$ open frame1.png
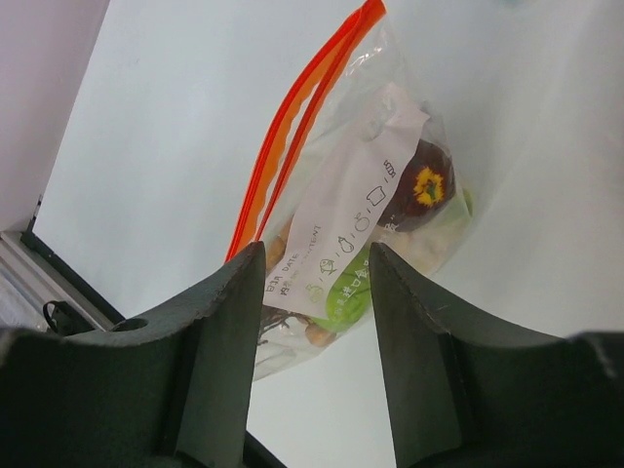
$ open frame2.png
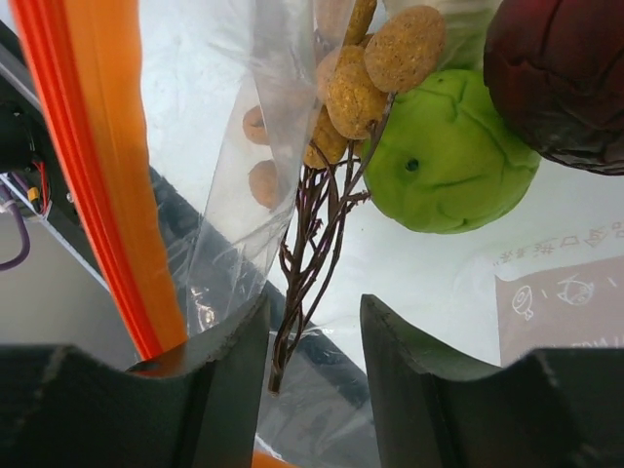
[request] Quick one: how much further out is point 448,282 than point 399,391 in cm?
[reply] about 18.9 cm
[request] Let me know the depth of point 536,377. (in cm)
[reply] about 3.6 cm
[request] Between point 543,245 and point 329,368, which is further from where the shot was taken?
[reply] point 329,368
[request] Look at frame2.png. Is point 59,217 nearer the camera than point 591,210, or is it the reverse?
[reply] point 591,210
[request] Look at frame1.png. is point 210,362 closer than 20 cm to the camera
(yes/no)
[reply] yes
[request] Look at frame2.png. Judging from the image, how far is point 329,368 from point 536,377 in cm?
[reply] about 32.9 cm
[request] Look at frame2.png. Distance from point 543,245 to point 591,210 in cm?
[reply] about 3.3 cm
